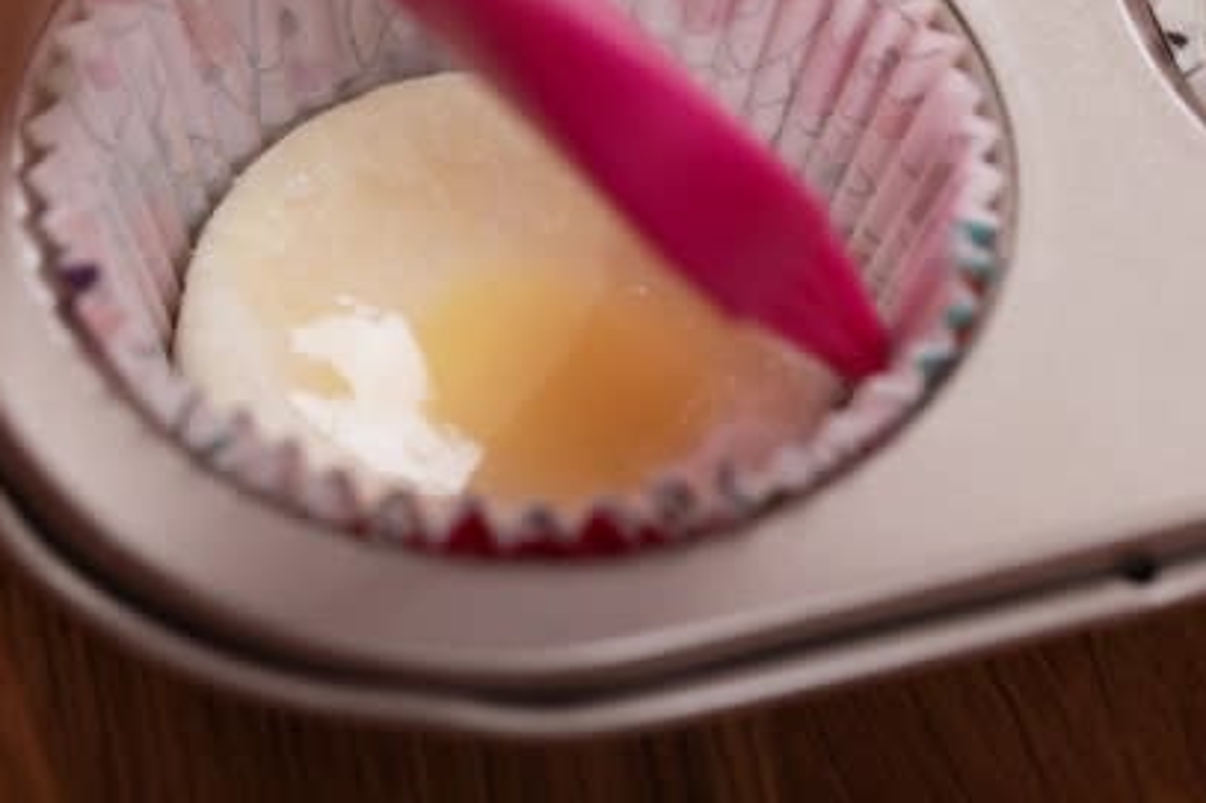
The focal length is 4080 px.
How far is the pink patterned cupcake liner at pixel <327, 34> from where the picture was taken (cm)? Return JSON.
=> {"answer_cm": 29.8}
